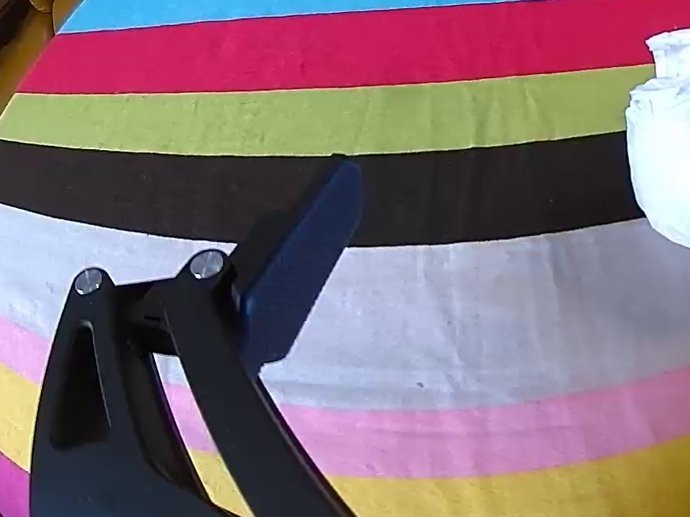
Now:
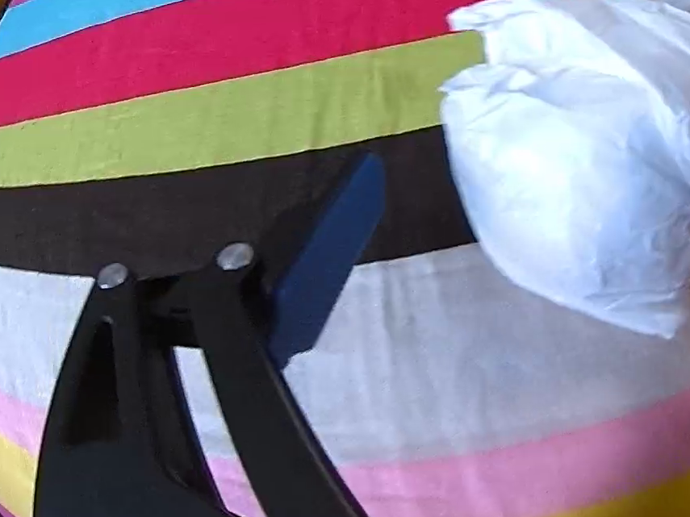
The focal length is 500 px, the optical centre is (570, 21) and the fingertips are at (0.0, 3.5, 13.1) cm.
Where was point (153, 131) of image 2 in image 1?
[301, 121]
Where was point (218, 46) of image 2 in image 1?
[359, 57]
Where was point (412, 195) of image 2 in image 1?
[572, 184]
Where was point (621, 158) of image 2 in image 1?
out of view
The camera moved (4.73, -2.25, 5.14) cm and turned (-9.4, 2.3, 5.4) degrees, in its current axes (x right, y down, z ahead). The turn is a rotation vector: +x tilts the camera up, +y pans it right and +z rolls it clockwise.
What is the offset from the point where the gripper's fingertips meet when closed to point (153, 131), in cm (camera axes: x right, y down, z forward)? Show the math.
Same point in image 1: (301, 121)
Lens distortion: too large to triangulate
Depth by eye ≈ 15.1 cm
Right of the camera ≈ -17.5 cm
Down from the camera ≈ 4.6 cm
From the fingertips = (right, down, depth) - fingertips = (-17.5, 4.6, 15.1) - (0.0, 3.5, 13.1) = (-17.5, 1.1, 2.0) cm
Between the fingers? no
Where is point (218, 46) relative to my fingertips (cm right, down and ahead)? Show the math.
Same point in image 1: (359, 57)
Lens distortion: too large to triangulate
Depth by eye ≈ 18.9 cm
Right of the camera ≈ -16.3 cm
Down from the camera ≈ 1.1 cm
From the fingertips = (right, down, depth) - fingertips = (-16.3, 1.1, 18.9) - (0.0, 3.5, 13.1) = (-16.3, -2.4, 5.8) cm
Between the fingers? no
